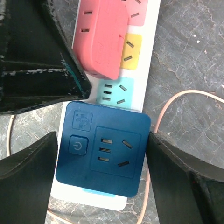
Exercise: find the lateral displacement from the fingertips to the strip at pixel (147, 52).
Lining my fingers up with the strip at pixel (147, 52) takes a sideways move of 1.7 in to the right.
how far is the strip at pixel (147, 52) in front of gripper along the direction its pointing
In the gripper's forward direction, the gap from the tips to the strip at pixel (147, 52) measures 3.3 in.
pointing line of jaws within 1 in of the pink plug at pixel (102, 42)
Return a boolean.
false
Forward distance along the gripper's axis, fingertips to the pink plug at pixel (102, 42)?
The pink plug at pixel (102, 42) lies ahead of the gripper tips, along the gripper axis, by 2.1 in.
